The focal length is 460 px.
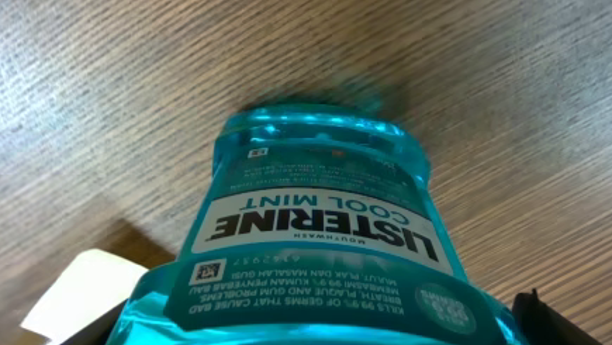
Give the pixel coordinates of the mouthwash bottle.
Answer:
(320, 272)

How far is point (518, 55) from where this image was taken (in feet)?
0.595

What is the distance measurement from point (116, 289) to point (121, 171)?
0.158 ft

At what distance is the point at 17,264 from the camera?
0.666 ft

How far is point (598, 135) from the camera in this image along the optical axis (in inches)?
7.90

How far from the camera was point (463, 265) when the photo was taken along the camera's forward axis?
0.739 feet

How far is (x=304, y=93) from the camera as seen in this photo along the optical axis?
181 millimetres

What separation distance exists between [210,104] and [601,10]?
16.3 centimetres

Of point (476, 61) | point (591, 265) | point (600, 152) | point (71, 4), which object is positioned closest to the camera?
point (71, 4)

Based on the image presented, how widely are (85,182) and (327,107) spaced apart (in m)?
0.103

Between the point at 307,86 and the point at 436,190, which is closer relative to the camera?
the point at 307,86

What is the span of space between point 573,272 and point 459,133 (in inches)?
4.34

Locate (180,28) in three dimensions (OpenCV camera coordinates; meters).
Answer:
(-0.045, -0.052, 0.167)

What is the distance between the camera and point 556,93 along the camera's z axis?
0.190 metres

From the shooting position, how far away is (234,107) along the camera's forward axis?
0.593ft

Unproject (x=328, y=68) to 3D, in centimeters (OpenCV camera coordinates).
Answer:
(0.9, -4.1, 17.8)

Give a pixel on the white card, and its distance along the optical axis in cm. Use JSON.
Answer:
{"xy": [80, 299], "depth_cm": 18.9}

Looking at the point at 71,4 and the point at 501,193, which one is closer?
the point at 71,4

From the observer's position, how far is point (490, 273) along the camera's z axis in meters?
0.229
